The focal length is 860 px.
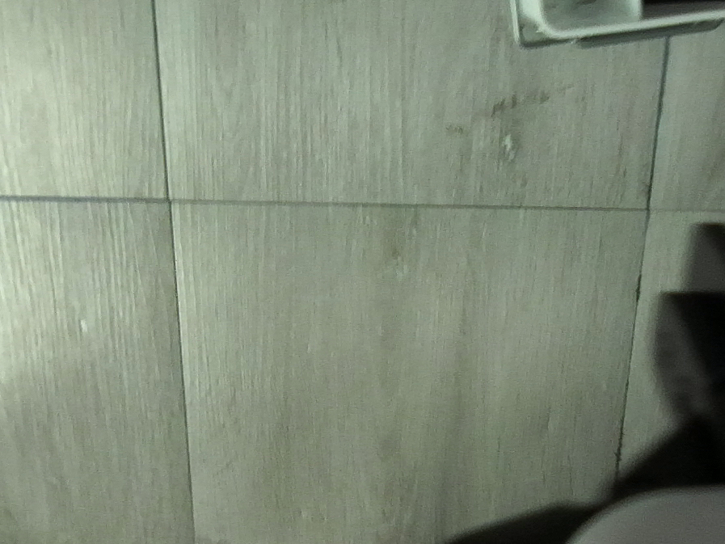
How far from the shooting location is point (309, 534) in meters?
0.642

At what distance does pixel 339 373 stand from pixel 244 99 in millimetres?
192

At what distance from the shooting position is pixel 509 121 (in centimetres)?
53.6

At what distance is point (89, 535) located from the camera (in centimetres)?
64.7

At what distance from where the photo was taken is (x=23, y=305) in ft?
1.926

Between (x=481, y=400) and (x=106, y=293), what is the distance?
0.260m

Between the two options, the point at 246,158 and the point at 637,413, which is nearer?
the point at 246,158

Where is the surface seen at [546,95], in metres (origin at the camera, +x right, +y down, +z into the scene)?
(0.114, -0.109, 0.530)

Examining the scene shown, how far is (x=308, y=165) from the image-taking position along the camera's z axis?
54.9 cm

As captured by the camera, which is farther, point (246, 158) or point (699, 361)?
point (246, 158)

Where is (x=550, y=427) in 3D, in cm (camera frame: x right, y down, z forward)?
(13.4, 11.0, 60.7)

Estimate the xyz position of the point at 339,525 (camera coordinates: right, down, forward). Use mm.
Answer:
(-16, 185, 639)

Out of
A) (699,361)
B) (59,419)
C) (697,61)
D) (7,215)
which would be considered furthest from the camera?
(59,419)

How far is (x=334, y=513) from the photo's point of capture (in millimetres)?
635

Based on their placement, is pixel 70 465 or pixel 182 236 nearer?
pixel 182 236

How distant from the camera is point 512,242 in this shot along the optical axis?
0.562 m

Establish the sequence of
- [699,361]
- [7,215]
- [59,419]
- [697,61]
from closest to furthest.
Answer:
1. [699,361]
2. [697,61]
3. [7,215]
4. [59,419]

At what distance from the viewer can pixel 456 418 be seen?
0.606m

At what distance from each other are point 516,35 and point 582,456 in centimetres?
29.8

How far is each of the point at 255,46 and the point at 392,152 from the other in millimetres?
103

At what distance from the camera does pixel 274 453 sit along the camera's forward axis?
2.034 feet

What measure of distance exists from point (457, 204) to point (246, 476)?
0.810 ft

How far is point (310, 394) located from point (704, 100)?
322 mm
